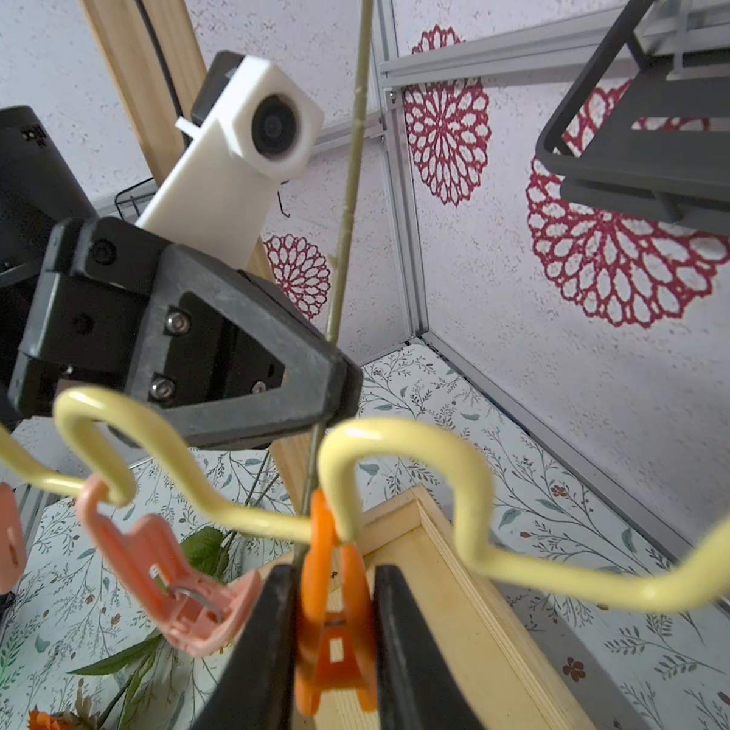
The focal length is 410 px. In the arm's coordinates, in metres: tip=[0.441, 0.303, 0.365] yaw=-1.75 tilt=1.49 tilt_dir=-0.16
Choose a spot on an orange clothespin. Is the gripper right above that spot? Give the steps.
Orange clothespin: at (321, 675)
Going straight down, the gripper lands at: (337, 590)
Error right in the picture ≈ -0.003 m
Error up in the picture ≈ -0.016 m
Picture right, in the arm's axes = (cos(yaw), sin(yaw)) = (cos(-1.75), sin(-1.75)) = (-0.178, -0.984)
Picture up, in the arm's axes = (-sin(yaw), cos(yaw)) = (0.984, -0.178)
Move = error right * picture right + error up * picture up = -0.003 * (-0.178, -0.984) + (-0.016) * (0.984, -0.178) = (-0.015, 0.006) m
New position = tip + move = (0.441, 0.303) + (-0.015, 0.006) = (0.426, 0.309) m
Distance to move = sqrt((-0.015)^2 + 0.006^2) = 0.016 m
Lined up (within 0.02 m)? 0.016 < 0.02, so yes
